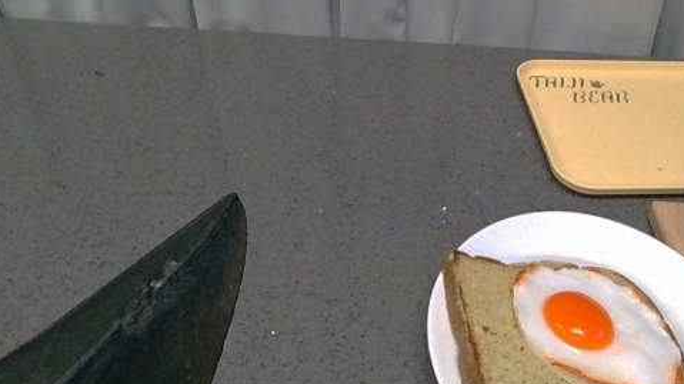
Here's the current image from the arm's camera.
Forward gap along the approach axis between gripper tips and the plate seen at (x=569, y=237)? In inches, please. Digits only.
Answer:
9.4
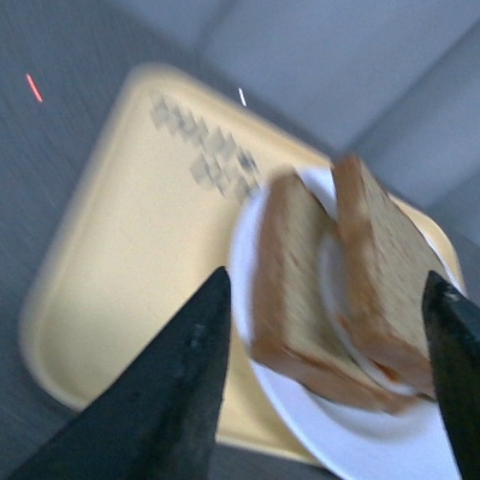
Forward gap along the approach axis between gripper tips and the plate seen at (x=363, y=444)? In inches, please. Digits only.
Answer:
3.2
